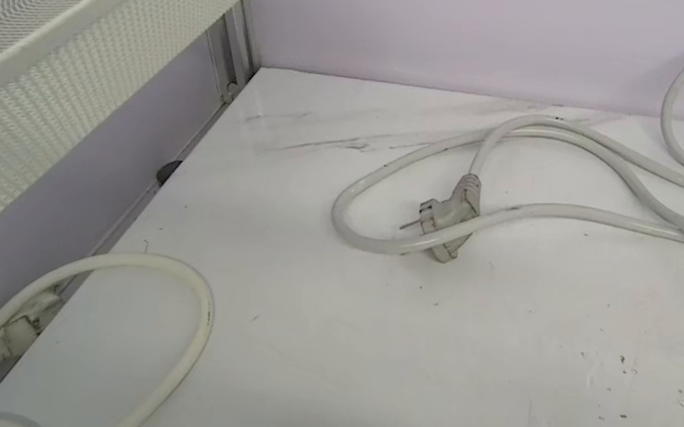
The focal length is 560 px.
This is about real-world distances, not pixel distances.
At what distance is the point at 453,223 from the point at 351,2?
247 millimetres

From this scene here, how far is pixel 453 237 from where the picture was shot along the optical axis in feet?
1.008

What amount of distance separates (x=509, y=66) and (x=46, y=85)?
39.0 cm

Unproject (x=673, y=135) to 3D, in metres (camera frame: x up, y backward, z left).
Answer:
(0.052, -0.382, -0.238)

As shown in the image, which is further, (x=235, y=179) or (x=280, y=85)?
(x=280, y=85)

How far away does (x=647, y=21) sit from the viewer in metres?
0.405

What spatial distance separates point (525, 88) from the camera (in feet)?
1.539

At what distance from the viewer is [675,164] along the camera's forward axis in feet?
1.230

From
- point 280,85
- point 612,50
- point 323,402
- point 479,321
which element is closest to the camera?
point 323,402

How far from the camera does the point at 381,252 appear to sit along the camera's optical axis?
0.339m

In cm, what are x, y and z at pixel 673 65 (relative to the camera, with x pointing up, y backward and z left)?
(10.9, -41.6, -26.1)

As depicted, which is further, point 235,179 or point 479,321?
point 235,179

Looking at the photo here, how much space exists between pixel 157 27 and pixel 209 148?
0.750ft

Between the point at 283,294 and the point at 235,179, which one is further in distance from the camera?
the point at 235,179

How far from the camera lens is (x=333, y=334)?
301 mm

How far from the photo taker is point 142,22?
0.620 feet

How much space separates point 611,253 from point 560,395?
0.101m

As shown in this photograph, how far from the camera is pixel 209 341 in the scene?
0.306m

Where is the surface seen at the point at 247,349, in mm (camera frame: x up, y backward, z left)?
(-65, -300, 48)

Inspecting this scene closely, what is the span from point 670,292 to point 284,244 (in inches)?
8.84

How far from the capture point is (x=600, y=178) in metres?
0.369

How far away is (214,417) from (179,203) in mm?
155

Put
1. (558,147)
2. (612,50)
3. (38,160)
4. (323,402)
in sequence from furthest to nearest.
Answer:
(612,50) → (558,147) → (323,402) → (38,160)
